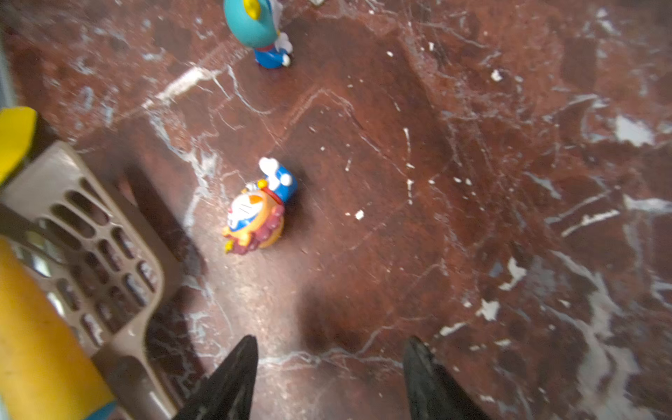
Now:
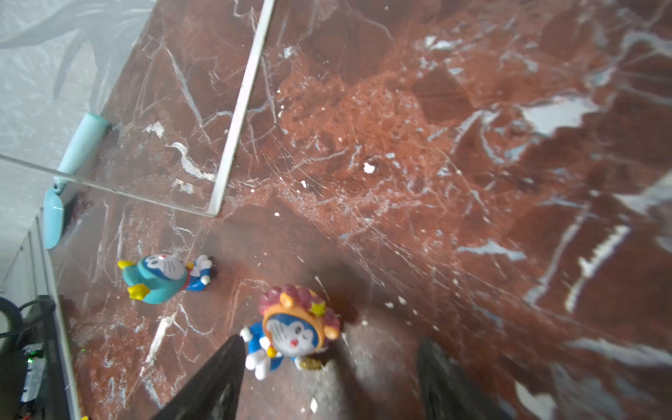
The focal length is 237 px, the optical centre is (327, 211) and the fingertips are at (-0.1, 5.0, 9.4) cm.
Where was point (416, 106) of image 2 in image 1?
[560, 57]
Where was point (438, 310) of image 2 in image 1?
[489, 200]
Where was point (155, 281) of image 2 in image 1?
[265, 11]
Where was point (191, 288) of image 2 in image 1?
[264, 56]
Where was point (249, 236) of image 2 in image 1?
[349, 53]
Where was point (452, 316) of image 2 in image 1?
[497, 208]
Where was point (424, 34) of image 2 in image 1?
[601, 4]
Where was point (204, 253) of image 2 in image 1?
[287, 34]
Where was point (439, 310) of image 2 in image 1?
[490, 200]
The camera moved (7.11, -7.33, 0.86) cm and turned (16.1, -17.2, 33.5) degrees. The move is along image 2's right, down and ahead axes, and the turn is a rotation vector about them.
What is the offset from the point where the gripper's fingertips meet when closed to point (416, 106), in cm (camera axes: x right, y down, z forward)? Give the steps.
Match in image 1: (560, 57)
Lens distortion: small
Without the rotation = (560, 57) rotated by (-16.1, 17.2, -33.5) degrees = (530, -17)
Shift in y = -17 - 106 = -123 px
Pixels from centre = -17 - 211 = -228 px
Depth = (focal length * move down - pixels from centre * move ahead) / shift = (237 * (-7.33) - (-228) * 0.86) / (-123) = (-1737.21 - (-196.08)) / (-123) = -1541.13 / (-123) = 12.5 cm
Right of the camera ≈ 4.7 cm
Down from the camera ≈ -5.2 cm
From the fingertips = (right, down, depth) - fingertips = (4.7, -5.2, 12.5) - (-0.1, 5.0, 9.4) = (4.8, -10.2, 3.1) cm
Is that point where the fingertips would close? no
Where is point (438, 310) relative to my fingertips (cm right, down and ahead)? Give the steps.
Match in image 1: (489, 200)
Lens distortion: small
Without the rotation = (489, 200) rotated by (-16.1, 17.2, -33.5) degrees = (585, 135)
Shift in y = 135 - 310 = -175 px
Pixels from centre = 135 - 211 = -76 px
Depth = (focal length * move down - pixels from centre * move ahead) / shift = (237 * (-7.33) - (-76) * 0.86) / (-175) = (-1737.21 - (-65.36)) / (-175) = -1671.85 / (-175) = 9.6 cm
Right of the camera ≈ 4.5 cm
Down from the camera ≈ 3.8 cm
From the fingertips = (right, down, depth) - fingertips = (4.5, 3.8, 9.6) - (-0.1, 5.0, 9.4) = (4.6, -1.2, 0.2) cm
Is that point where the fingertips would close? maybe
